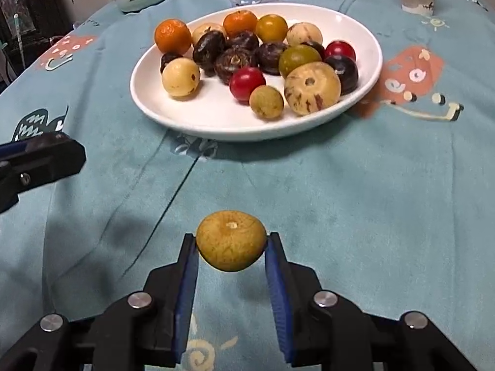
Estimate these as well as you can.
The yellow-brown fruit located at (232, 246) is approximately 1.0 in in width.
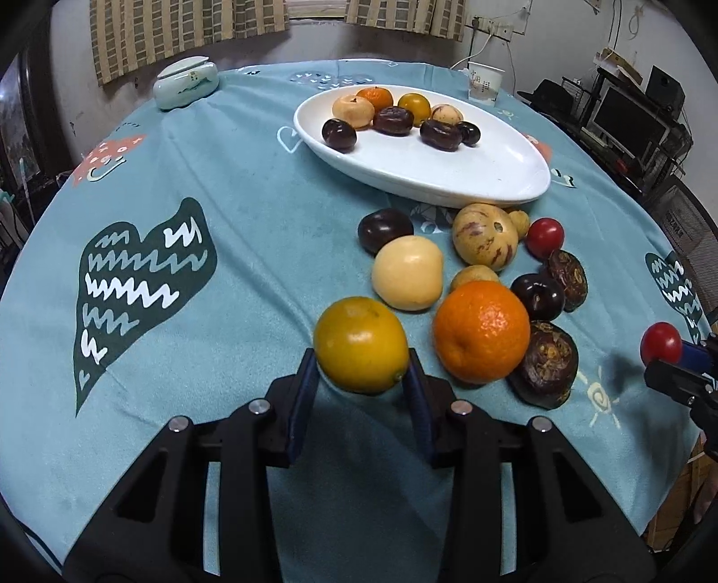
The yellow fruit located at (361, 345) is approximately 1.4 in in width.
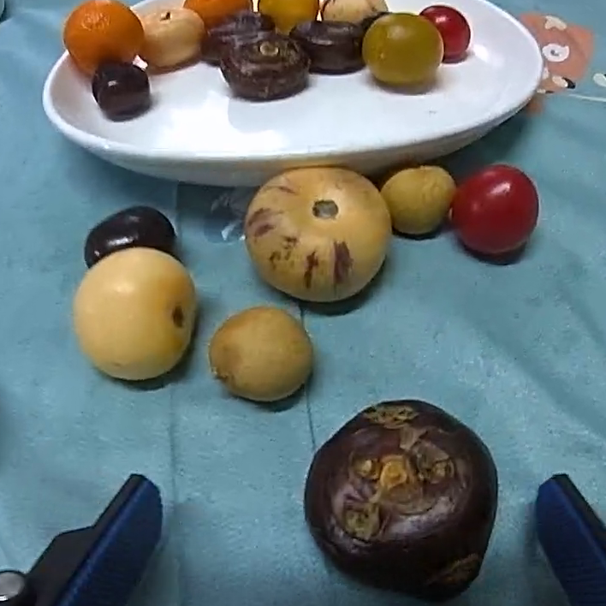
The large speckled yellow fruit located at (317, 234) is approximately 1.8 in in width.
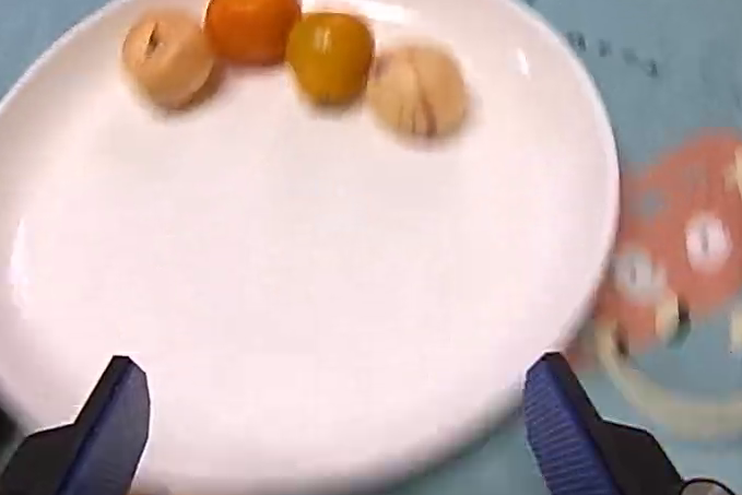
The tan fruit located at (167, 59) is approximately 1.6 in in width.
